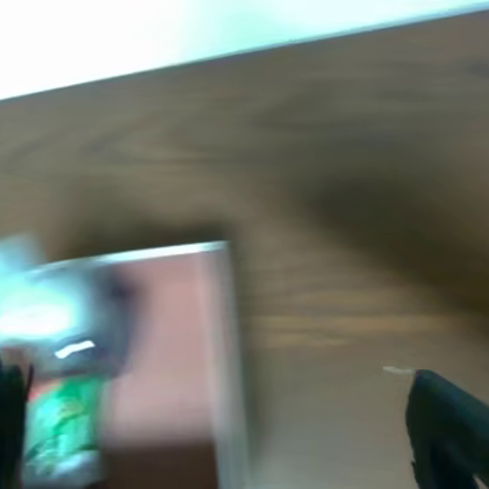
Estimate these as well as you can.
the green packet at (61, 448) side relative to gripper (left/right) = left
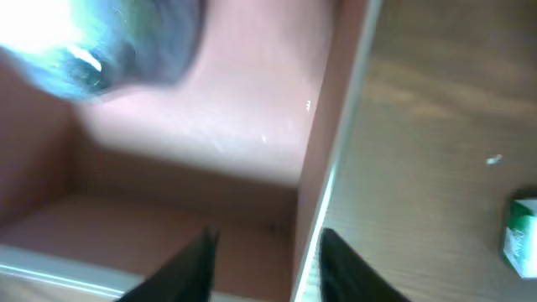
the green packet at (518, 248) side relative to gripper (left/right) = right
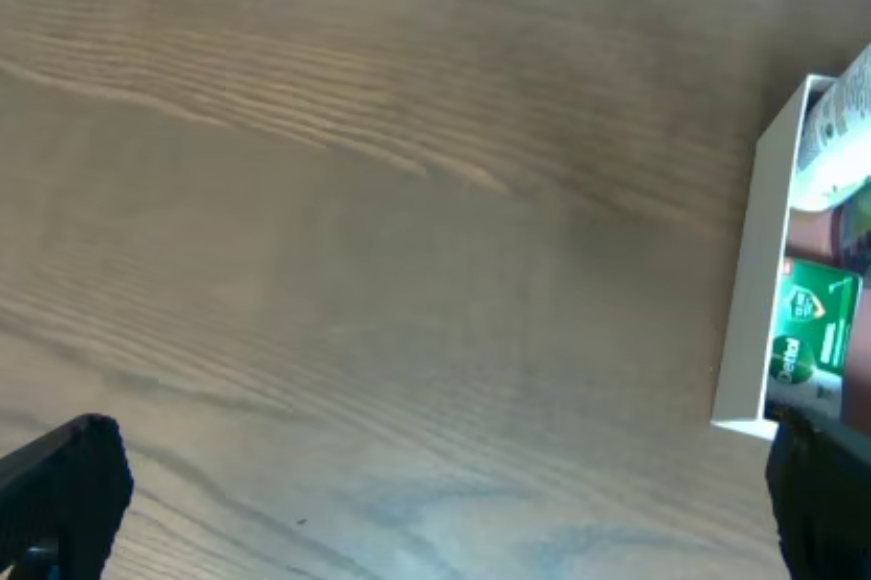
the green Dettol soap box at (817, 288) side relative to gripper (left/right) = right
